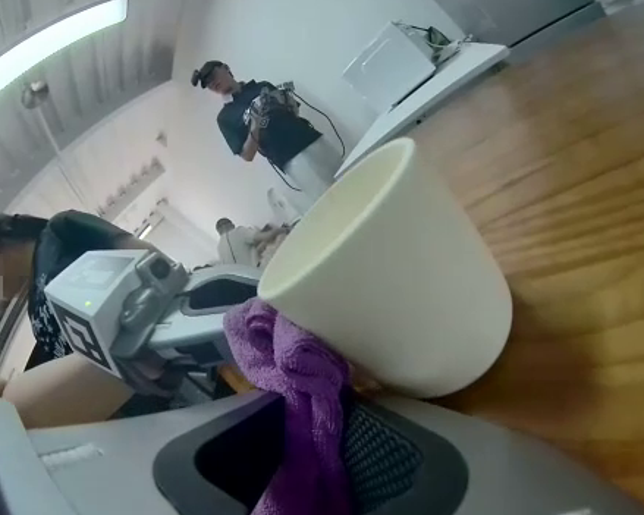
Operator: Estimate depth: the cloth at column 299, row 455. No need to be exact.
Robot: 3 in
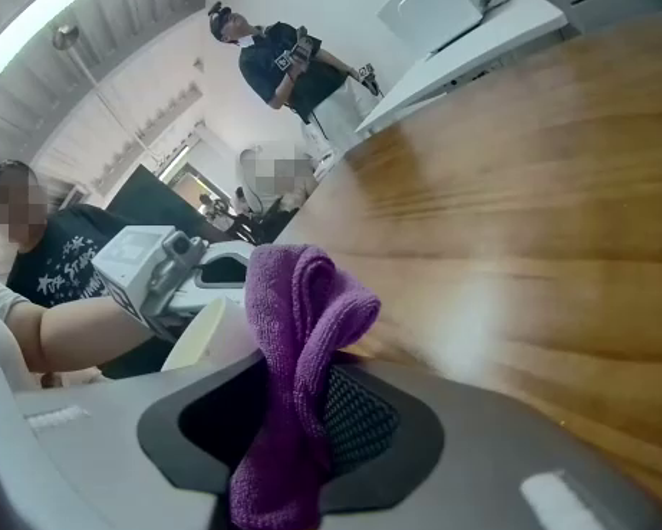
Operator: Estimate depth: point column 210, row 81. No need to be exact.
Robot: 86 in
